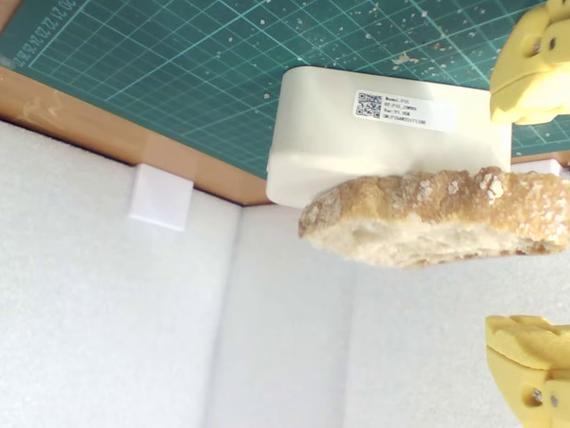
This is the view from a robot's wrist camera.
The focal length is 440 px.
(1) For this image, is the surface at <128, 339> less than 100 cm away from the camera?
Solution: Yes.
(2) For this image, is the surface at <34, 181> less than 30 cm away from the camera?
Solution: No.
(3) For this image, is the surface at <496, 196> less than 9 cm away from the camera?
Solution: No.
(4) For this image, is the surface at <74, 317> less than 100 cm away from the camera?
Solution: Yes.
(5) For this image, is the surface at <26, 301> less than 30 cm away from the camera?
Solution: No.
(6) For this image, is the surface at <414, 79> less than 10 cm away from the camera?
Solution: No.
